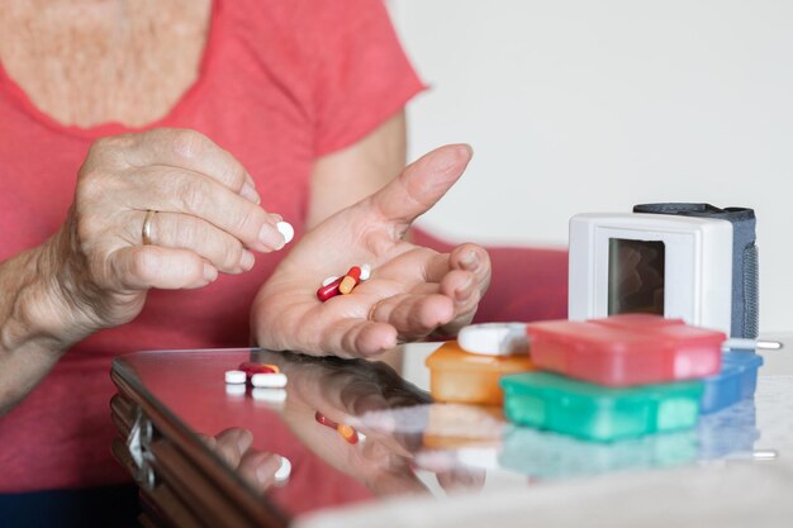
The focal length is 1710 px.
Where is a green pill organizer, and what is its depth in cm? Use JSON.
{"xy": [599, 405], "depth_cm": 67.1}
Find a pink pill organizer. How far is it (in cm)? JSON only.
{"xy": [626, 350], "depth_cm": 67.2}
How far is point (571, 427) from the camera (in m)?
0.682
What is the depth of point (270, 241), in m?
1.000
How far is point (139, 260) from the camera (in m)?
0.953
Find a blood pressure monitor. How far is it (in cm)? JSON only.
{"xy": [666, 265], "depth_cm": 84.4}
